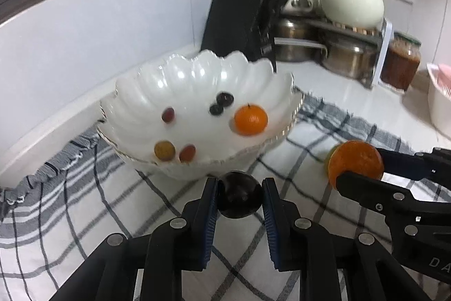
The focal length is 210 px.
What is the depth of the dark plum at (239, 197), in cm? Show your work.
Actual span ≈ 2.7 cm
Edge pixels: (238, 218), (241, 171)
Span in pixels = √((241 - 238)² + (218 - 171)²) = 47 px
Distance = focal length · actual span / span in pixels = 210 · 2.7 / 47 = 12.1 cm
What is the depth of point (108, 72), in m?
0.332
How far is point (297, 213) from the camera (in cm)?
8.8
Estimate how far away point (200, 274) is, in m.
0.161
